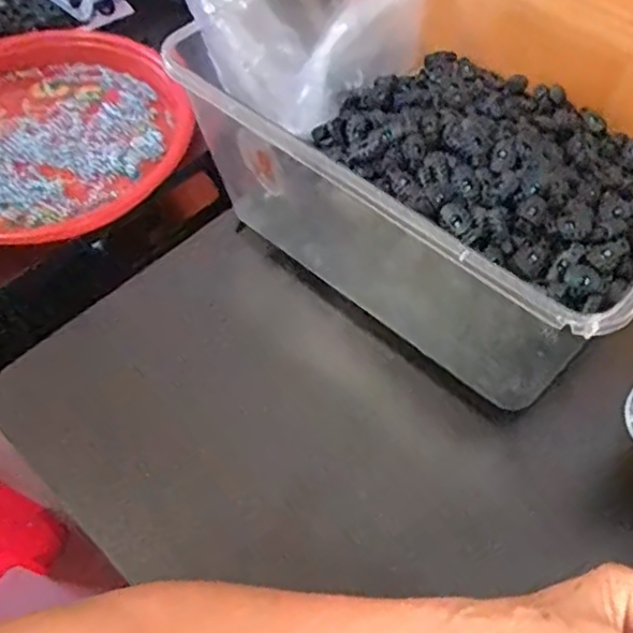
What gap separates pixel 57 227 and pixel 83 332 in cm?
8.5

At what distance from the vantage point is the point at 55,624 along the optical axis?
0.298 meters

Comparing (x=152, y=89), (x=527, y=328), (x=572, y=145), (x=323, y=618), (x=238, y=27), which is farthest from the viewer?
(x=152, y=89)

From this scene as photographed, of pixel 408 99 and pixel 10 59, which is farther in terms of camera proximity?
pixel 10 59

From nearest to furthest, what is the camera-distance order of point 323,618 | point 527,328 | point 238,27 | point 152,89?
point 323,618
point 527,328
point 238,27
point 152,89

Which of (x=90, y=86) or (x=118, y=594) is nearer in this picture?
(x=118, y=594)

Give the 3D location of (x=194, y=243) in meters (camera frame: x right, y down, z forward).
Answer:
(-0.090, -0.054, 0.502)

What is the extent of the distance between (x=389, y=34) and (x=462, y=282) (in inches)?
10.01

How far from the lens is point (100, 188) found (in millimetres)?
535

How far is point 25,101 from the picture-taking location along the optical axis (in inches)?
23.84

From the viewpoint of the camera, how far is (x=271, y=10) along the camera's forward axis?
54.5 centimetres

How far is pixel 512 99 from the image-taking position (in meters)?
0.554

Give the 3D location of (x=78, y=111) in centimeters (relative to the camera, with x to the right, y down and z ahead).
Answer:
(-20.6, -17.7, 59.7)

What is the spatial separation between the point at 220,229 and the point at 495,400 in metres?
0.239

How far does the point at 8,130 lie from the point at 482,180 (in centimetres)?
39.2

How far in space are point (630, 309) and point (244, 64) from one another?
1.294 feet

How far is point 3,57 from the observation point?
24.09 inches

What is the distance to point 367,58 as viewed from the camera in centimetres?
55.3

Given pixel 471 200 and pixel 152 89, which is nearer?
pixel 471 200

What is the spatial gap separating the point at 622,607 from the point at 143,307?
14.04 inches

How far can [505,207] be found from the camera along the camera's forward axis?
1.363ft

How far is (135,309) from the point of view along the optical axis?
1.597 ft

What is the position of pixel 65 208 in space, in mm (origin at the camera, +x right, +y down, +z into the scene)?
(-189, -81, 518)
